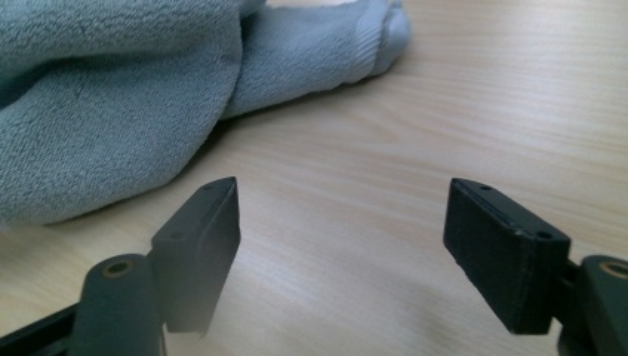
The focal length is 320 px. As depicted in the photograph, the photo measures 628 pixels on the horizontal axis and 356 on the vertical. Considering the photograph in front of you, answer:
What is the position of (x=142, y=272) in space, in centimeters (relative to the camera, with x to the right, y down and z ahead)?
(-3.4, 1.9, 6.4)

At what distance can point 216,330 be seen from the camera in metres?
0.149

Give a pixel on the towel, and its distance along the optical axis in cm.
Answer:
[111, 95], 20.2 cm

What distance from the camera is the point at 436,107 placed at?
0.211m

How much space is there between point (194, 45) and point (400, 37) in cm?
14.4

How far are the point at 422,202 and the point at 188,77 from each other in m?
0.167

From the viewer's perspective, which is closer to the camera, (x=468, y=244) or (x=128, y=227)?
(x=468, y=244)

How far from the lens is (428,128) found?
0.202 m

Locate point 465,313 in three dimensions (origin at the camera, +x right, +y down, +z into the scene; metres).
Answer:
(0.065, 0.058, 0.136)

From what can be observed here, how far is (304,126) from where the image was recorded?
0.221 m

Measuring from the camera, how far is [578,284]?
64 millimetres

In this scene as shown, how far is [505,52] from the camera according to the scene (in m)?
0.228

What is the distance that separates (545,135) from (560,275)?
0.481ft

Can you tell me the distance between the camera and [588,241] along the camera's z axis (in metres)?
0.146

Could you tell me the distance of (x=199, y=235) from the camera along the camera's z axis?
0.072 m

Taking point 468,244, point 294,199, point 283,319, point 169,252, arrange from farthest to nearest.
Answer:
point 294,199
point 283,319
point 468,244
point 169,252

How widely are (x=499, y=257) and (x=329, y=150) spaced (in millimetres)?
137

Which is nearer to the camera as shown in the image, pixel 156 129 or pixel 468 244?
pixel 468 244
